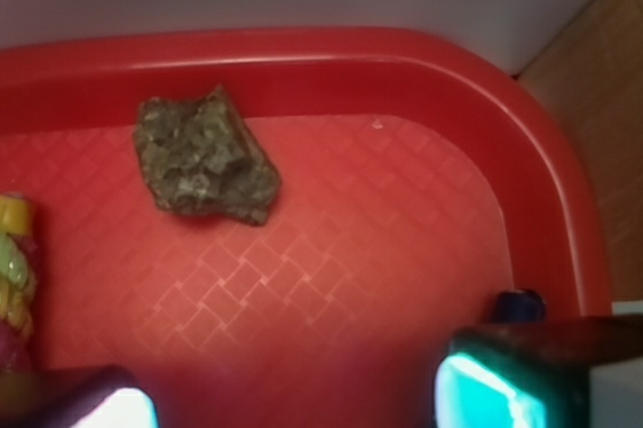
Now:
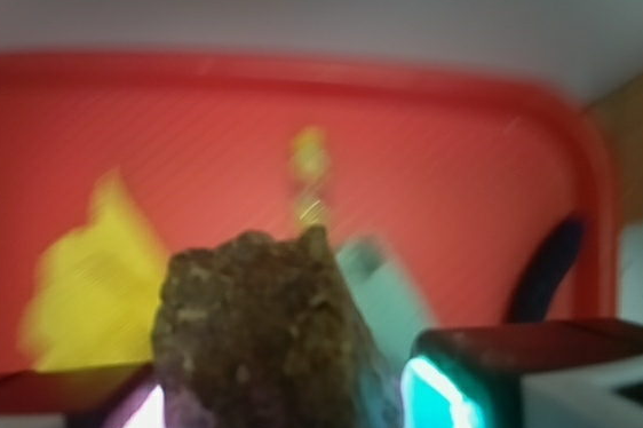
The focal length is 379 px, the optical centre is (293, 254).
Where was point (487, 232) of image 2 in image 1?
[355, 314]
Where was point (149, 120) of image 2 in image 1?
out of view
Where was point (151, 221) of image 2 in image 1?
out of view
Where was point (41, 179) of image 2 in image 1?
out of view
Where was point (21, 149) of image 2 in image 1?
out of view
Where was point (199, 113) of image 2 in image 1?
out of view
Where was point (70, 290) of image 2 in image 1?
out of view
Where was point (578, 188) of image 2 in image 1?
[519, 199]
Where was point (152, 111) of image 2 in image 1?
out of view
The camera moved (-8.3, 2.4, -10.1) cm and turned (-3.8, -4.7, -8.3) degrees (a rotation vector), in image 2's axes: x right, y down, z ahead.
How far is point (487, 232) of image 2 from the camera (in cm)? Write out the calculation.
Match in image 1: (355, 314)
Lens distortion: small
Corrected for the turn = (355, 314) rotated by (3.8, 4.7, 8.3) degrees = (379, 300)
Shift in x = 379 − 487 = -108 px
Pixels from centre = 379 − 293 = 86 px
Depth = (focal length × move right − pixels from centre × move ahead) / shift = (379 × (-8.3) − 86 × (-10.1)) / (-108) = (-3145.7 − (-868.6)) / (-108) = -2277.1 / (-108) = 21.1 cm
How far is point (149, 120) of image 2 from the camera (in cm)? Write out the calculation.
Match in image 1: out of view, so can't triangulate
Depth ≈ 20.4 cm
